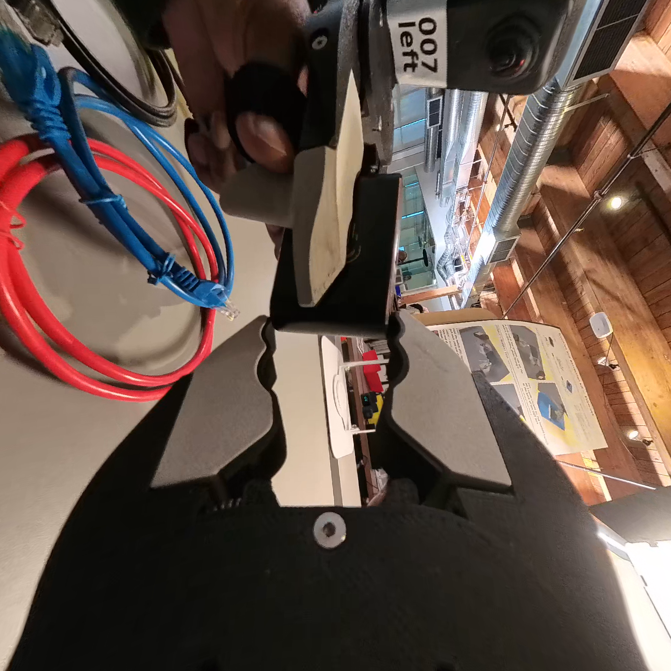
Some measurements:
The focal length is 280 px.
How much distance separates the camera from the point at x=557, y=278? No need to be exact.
424cm or so.
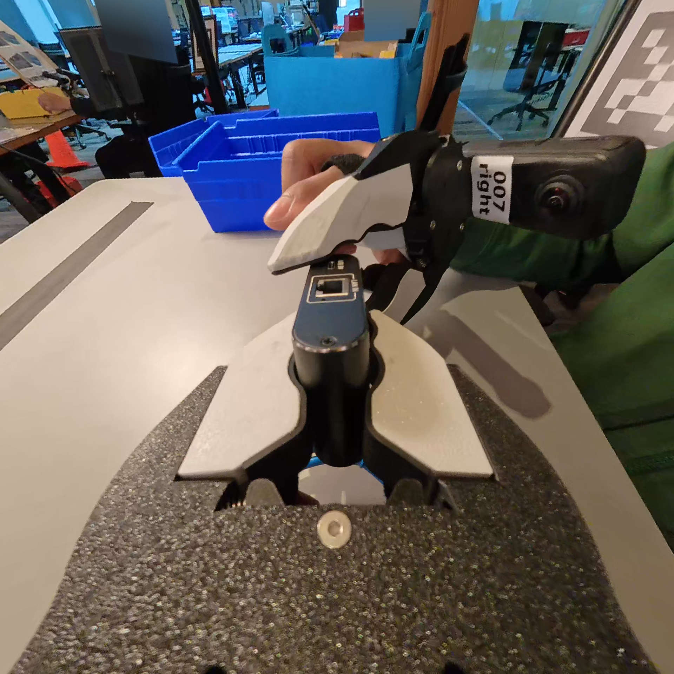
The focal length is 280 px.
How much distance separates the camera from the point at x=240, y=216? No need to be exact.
42cm or so.
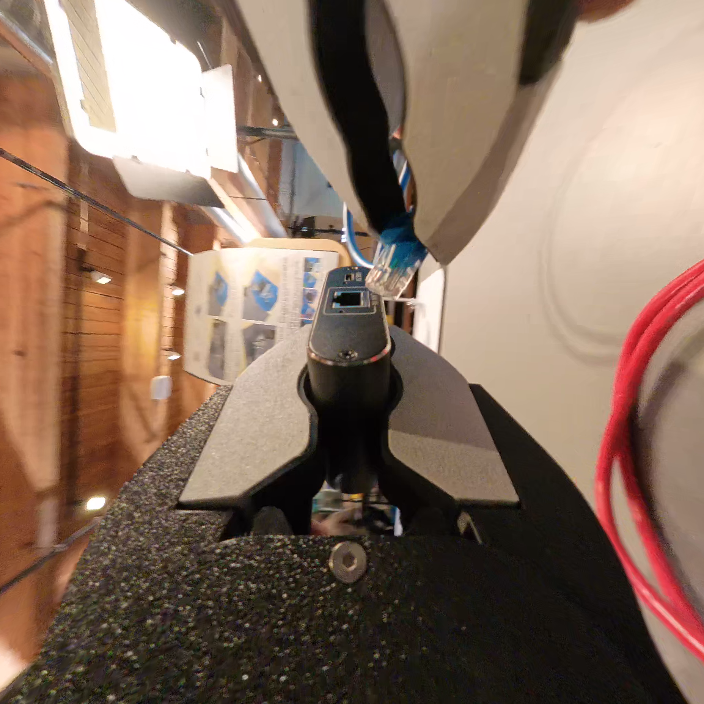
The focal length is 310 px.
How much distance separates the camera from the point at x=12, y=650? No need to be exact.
213cm or so.
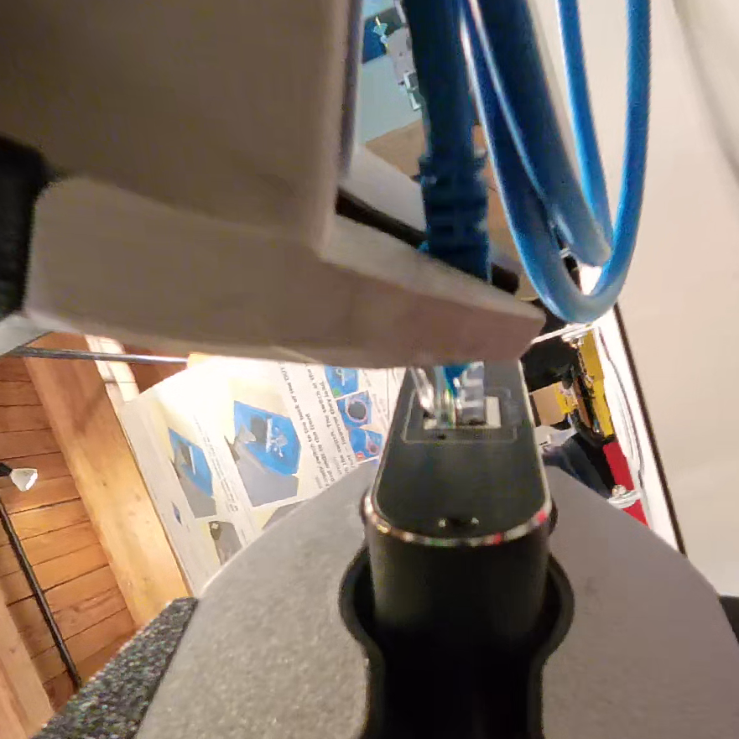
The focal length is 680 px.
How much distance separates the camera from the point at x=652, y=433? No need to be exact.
40cm or so.
